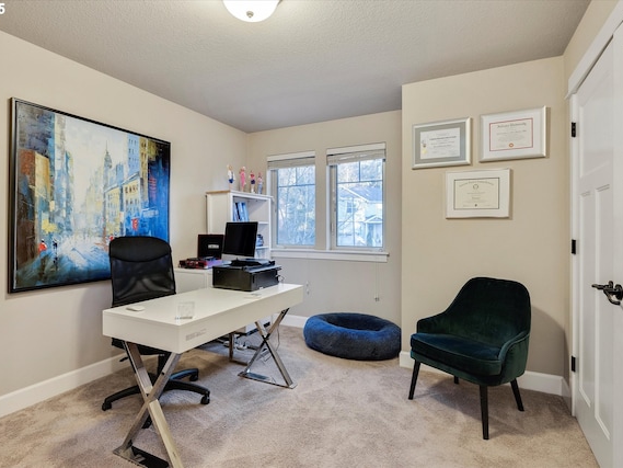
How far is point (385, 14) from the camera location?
200 cm

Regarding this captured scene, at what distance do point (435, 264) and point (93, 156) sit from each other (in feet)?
9.63

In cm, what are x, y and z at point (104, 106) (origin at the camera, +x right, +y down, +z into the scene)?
(-172, -105, 275)

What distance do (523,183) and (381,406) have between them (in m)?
1.97

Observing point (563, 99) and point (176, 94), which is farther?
point (176, 94)

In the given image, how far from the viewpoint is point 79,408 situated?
2.22m

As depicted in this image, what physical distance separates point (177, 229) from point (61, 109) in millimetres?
1384

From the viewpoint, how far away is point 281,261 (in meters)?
4.31

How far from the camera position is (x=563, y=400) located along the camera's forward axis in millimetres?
2409

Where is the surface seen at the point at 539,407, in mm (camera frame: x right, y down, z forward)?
(1555, 1183, 2319)

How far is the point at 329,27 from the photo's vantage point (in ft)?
6.97

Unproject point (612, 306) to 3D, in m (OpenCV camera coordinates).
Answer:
(1.39, 0.33, 1.57)

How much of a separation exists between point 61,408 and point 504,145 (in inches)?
146

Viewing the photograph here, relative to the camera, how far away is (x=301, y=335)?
376 centimetres

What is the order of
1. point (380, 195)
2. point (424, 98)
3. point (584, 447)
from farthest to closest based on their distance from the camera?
point (380, 195), point (424, 98), point (584, 447)

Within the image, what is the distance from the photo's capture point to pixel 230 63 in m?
2.56

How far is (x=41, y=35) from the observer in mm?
2183

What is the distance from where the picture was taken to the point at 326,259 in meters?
4.01

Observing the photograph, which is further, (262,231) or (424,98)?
(262,231)

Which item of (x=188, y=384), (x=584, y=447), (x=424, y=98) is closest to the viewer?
(x=584, y=447)

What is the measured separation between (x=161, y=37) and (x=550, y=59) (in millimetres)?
2806

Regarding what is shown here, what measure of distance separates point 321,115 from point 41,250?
2889 millimetres

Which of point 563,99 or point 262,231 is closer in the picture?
point 563,99
